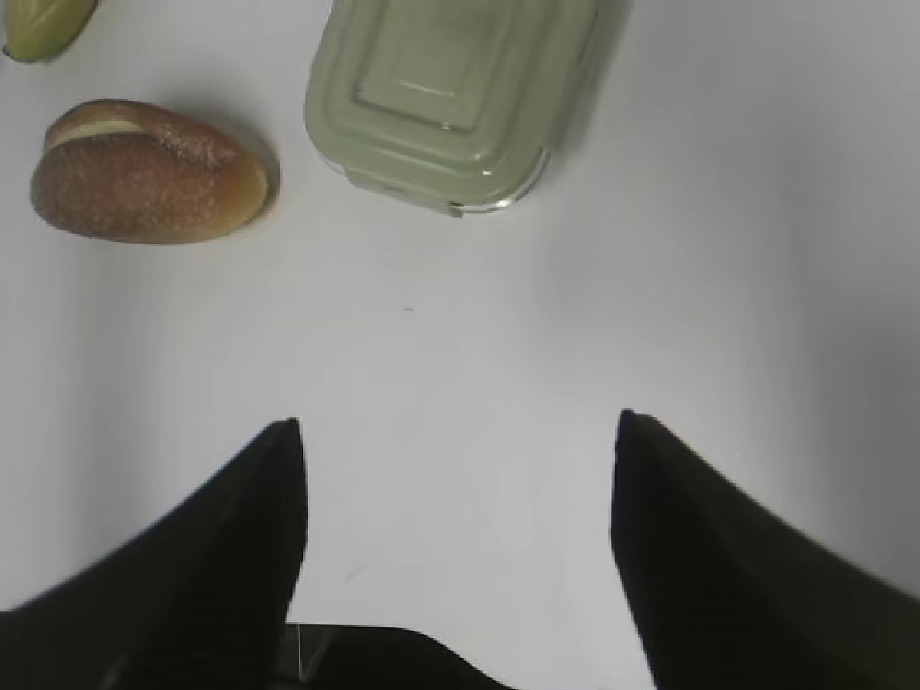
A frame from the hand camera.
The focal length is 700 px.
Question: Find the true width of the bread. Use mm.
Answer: Approx. 60 mm

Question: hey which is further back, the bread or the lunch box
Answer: The bread

